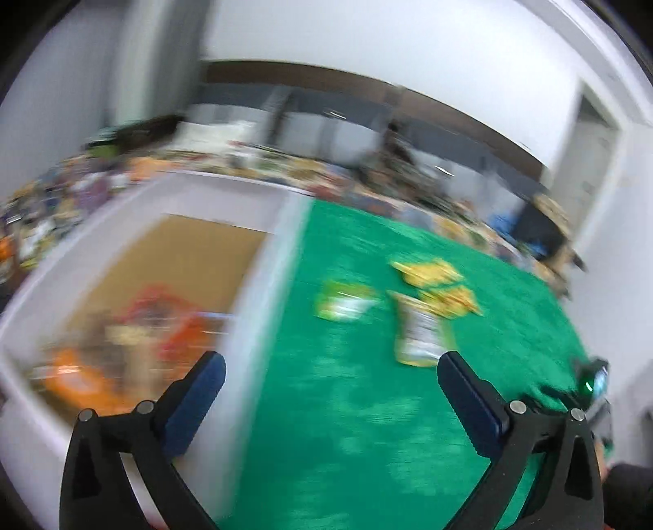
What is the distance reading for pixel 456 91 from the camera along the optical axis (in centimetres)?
110.2

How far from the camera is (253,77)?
1116 millimetres

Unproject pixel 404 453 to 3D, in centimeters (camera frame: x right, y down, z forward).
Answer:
(8.5, 20.0, 23.0)

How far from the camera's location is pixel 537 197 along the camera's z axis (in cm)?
115.3

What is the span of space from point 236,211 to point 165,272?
184mm

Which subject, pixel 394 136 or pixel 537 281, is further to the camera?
pixel 394 136

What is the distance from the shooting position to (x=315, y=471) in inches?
7.91

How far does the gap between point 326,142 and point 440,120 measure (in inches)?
28.81

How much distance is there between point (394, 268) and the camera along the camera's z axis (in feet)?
1.65

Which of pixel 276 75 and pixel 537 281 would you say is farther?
pixel 276 75

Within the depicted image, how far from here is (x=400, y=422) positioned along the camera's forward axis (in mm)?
261

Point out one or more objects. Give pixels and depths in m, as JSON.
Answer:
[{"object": "white-walled box", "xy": [261, 285], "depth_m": 0.242}, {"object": "green cloth", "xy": [347, 428], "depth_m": 0.246}]

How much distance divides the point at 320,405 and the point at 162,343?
7.99 inches

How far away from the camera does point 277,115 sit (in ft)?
3.85

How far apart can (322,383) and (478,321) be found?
0.35 m

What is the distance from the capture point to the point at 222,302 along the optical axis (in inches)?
13.04

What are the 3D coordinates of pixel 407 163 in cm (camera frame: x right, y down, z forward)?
(41.8, -62.6, 120.8)

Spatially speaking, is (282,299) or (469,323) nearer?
(282,299)
